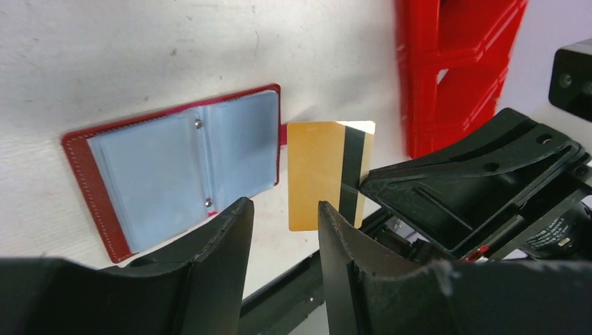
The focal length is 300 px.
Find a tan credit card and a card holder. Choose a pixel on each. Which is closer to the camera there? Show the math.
Tan credit card: pixel (329, 146), depth ≈ 19.0 cm
Card holder: pixel (188, 160), depth ≈ 22.0 cm
Comparison: 19.0 < 22.0
Answer: tan credit card
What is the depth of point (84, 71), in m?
0.16
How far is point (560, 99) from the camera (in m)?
0.21
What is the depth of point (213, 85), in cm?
21.7
